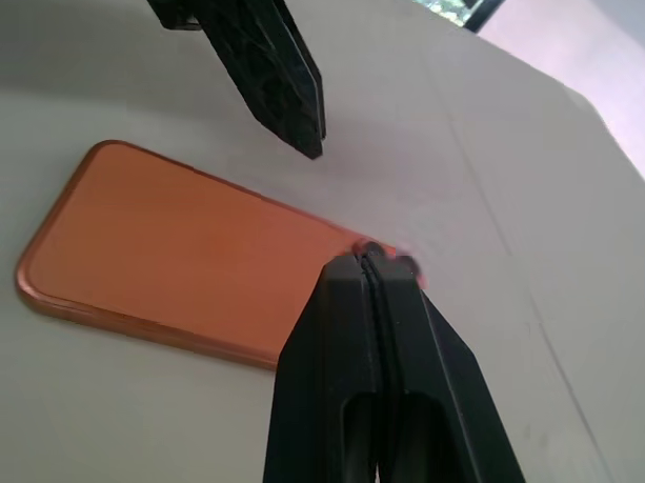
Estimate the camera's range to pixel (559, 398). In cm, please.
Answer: approximately 22.4cm
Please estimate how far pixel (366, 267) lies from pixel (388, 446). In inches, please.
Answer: approximately 1.3in
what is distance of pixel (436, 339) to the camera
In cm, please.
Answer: approximately 6.6cm
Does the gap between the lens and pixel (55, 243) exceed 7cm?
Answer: yes
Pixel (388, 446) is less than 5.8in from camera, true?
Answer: yes
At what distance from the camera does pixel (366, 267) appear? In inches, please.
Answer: approximately 3.3in
